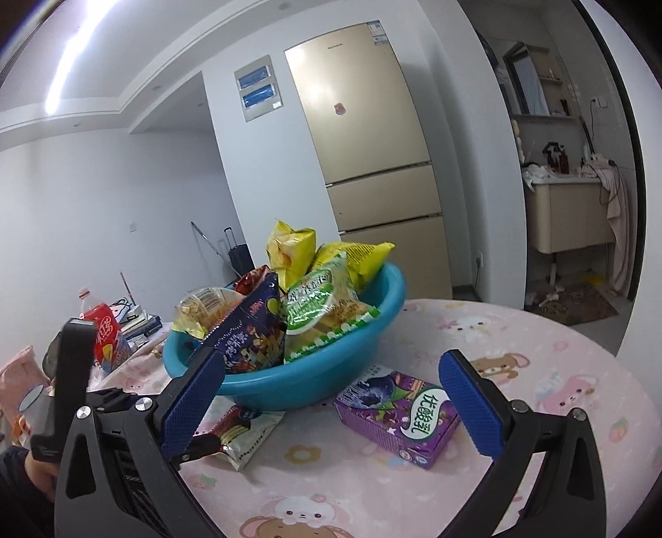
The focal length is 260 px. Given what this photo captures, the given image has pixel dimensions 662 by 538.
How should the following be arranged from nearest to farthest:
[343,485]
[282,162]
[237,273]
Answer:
[343,485], [282,162], [237,273]

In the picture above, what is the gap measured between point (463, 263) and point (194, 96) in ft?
10.053

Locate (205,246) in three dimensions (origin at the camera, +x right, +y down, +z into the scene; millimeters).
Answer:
(-1667, -388, 3077)

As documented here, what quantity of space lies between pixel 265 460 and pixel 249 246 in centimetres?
199.8

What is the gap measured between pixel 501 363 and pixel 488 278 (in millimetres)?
1256

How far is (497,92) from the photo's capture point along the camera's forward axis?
2.632 feet

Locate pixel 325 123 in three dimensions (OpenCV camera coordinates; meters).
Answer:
(-0.023, -0.728, 1.059)

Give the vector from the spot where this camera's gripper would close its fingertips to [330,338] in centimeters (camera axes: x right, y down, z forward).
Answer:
(-0.1, 2.0, 9.7)

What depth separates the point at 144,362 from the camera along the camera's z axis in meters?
0.396

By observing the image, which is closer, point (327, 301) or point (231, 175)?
point (327, 301)

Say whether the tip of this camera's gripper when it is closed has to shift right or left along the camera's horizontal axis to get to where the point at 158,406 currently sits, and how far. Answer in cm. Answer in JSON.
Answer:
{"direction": "left", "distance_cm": 5.9}

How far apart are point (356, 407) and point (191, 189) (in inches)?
137.56

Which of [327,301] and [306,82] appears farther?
[306,82]

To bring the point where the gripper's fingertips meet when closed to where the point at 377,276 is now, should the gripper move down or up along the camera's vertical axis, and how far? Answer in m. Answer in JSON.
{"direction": "up", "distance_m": 0.036}

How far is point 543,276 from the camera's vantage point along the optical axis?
4.587 ft

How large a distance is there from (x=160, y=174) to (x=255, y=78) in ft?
5.850

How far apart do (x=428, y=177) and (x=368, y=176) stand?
28.3cm

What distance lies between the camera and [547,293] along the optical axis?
1.293 meters

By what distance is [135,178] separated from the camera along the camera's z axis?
2060mm

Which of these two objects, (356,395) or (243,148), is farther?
(243,148)

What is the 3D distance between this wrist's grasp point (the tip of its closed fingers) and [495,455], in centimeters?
9.4

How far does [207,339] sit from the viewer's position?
9.17 inches

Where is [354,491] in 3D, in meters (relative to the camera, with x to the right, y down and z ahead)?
(0.020, 0.179, 0.155)

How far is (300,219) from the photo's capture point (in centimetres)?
184.9

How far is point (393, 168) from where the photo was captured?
42.16 inches

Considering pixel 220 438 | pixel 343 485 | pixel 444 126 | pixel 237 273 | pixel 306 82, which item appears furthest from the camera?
pixel 237 273

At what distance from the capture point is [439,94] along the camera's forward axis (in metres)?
1.214
